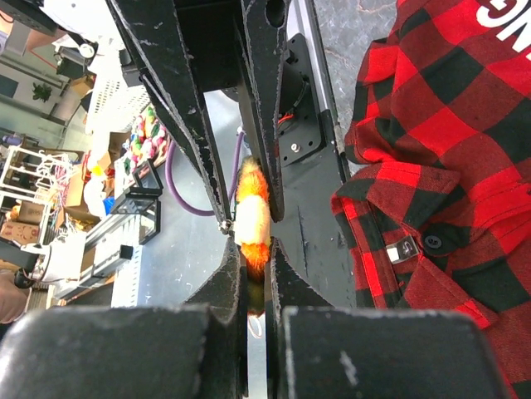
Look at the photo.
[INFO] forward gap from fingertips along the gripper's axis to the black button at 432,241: 0.054 metres.
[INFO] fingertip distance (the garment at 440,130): 0.205 metres.
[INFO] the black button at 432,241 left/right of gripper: Right.
